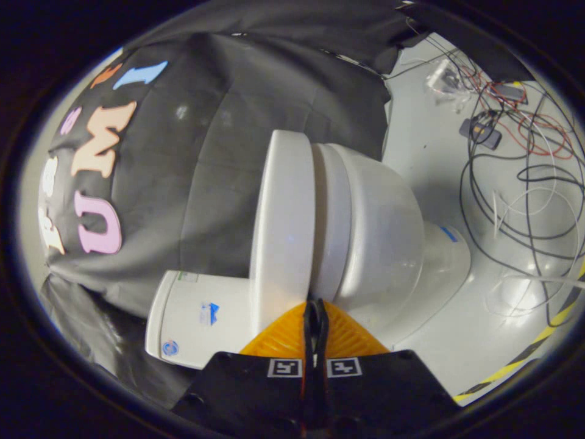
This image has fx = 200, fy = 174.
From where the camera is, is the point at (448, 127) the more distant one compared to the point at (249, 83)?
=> No
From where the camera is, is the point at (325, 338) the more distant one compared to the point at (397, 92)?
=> No
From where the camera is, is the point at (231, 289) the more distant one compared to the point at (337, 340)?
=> Yes
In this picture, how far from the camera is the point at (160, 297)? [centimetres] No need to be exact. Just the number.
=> 39
